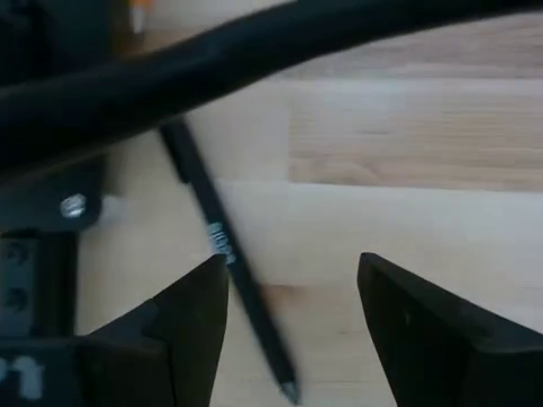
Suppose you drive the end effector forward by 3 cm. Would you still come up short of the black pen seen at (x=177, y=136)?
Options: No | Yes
Yes
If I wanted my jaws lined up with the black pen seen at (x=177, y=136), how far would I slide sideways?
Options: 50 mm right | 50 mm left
50 mm left
